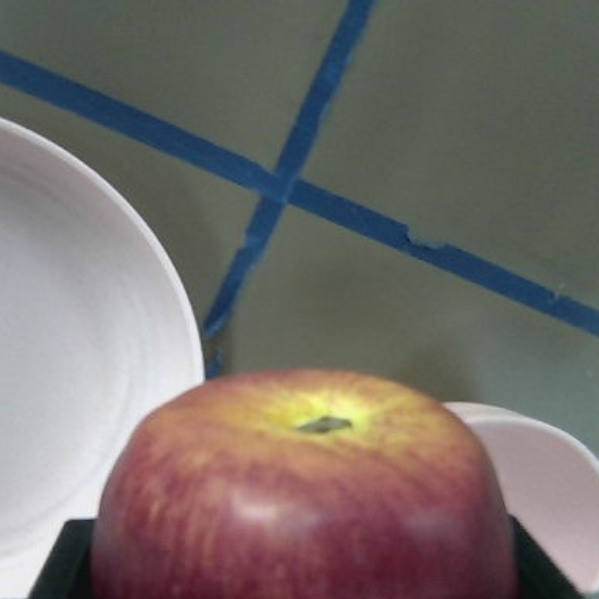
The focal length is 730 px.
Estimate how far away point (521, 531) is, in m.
0.14
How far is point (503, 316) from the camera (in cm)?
29.9
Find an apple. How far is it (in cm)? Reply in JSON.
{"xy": [304, 567], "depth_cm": 10.7}
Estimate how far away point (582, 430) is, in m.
0.32
